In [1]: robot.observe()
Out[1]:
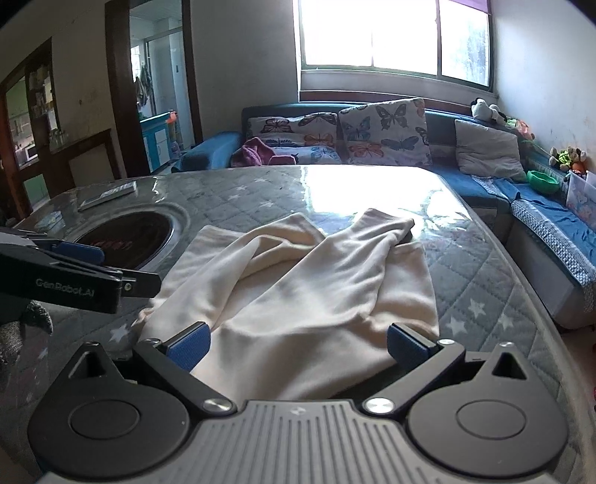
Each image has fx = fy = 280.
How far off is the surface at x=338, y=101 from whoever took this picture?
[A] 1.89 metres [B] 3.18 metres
[A] 1.89 metres

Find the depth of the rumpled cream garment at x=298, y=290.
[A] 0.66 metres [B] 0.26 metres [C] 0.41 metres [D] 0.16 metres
[B] 0.26 metres

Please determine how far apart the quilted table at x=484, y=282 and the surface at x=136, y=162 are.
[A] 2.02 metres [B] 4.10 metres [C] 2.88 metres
[C] 2.88 metres

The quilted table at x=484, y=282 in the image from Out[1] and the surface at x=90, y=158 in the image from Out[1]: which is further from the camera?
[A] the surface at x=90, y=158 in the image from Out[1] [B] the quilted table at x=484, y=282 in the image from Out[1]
[A] the surface at x=90, y=158 in the image from Out[1]

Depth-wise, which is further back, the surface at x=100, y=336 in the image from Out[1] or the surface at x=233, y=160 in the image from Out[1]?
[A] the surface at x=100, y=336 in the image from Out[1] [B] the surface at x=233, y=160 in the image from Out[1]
[B] the surface at x=233, y=160 in the image from Out[1]

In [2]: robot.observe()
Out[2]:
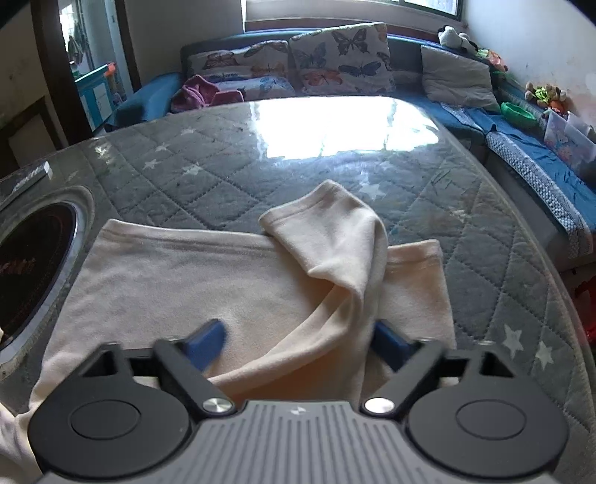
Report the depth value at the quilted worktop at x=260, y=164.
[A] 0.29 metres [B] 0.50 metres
[A] 0.29 metres

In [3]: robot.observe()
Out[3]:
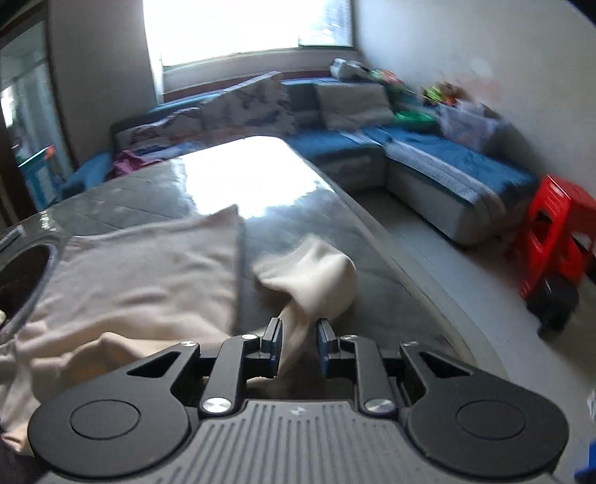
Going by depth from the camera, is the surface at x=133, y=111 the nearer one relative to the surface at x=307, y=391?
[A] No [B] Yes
[A] No

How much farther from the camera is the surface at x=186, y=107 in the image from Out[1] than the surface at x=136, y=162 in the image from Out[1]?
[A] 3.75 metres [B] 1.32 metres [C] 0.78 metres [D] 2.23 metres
[B] 1.32 metres

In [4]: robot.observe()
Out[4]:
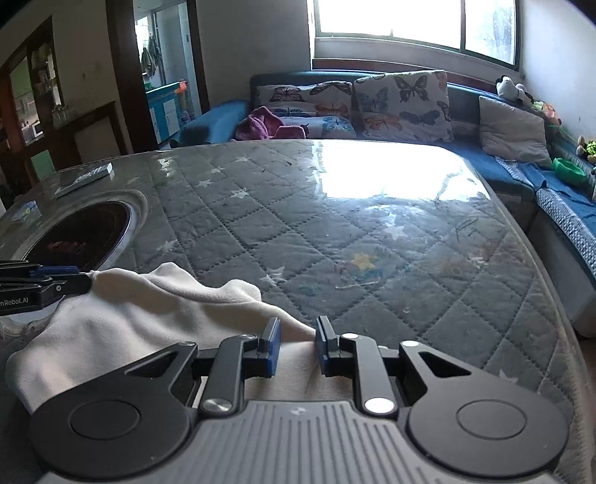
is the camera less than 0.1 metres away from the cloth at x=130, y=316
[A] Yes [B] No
[B] No

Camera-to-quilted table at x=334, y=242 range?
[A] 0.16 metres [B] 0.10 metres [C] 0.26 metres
[C] 0.26 metres

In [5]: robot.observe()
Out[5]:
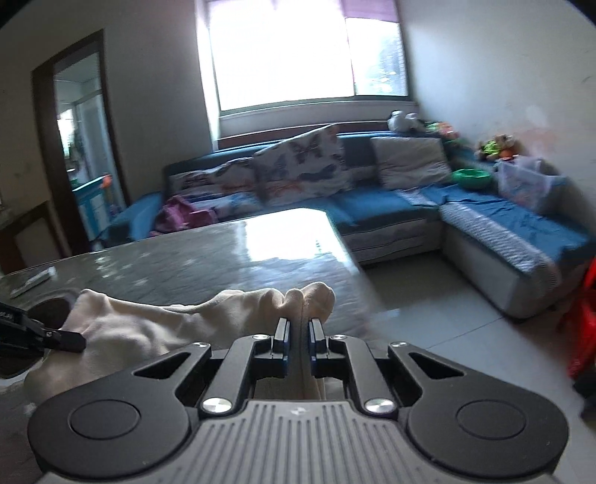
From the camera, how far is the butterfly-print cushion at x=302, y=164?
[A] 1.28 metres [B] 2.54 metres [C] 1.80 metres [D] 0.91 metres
[C] 1.80 metres

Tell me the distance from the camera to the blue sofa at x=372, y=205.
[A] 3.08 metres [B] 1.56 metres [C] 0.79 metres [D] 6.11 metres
[B] 1.56 metres

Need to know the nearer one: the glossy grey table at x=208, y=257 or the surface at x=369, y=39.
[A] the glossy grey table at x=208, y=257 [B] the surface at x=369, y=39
[A] the glossy grey table at x=208, y=257

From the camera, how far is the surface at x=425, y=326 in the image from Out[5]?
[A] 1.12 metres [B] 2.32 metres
[A] 1.12 metres

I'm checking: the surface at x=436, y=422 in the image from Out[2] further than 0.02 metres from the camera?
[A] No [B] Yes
[B] Yes

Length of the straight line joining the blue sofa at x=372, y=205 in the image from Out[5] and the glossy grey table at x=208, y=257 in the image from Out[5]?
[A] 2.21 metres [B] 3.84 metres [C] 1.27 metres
[C] 1.27 metres

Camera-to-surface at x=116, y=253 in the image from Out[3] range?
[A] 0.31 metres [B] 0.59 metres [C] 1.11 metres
[A] 0.31 metres

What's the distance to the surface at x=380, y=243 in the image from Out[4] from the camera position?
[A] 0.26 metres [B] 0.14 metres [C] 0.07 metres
[A] 0.26 metres

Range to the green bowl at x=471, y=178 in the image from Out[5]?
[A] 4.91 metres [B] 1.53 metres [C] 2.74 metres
[B] 1.53 metres

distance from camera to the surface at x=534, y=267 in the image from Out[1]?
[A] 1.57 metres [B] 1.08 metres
[B] 1.08 metres

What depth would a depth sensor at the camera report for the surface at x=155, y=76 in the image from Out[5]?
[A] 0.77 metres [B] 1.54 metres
[B] 1.54 metres

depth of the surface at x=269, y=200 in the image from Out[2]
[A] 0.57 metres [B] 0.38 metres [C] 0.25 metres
[C] 0.25 metres

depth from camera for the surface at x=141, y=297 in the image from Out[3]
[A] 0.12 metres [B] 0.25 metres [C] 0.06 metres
[B] 0.25 metres

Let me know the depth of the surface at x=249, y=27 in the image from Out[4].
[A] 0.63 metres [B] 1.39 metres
[B] 1.39 metres

